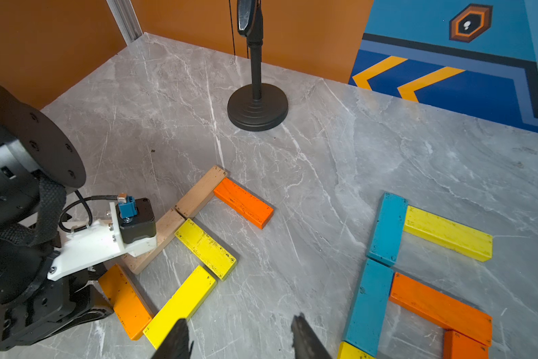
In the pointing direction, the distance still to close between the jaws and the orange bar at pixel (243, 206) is 223 mm.
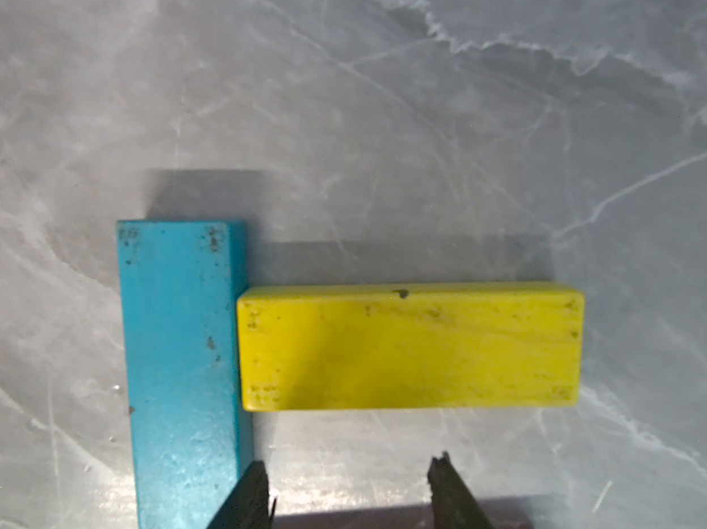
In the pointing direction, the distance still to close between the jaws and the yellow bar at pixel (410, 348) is 18 mm.
